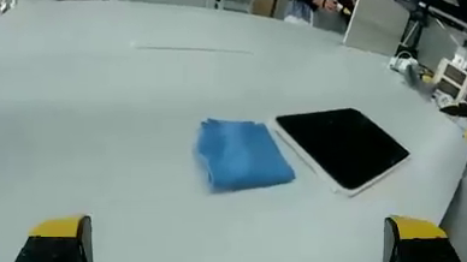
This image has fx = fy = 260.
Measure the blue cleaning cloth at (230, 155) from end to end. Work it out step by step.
True size ≈ 9.9 cm
Edges: (197, 155), (282, 155)
Size in pixels = 282 - 197 = 85 px
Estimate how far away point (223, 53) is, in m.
0.62
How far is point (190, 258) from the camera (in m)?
0.18
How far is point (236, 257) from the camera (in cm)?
19.2
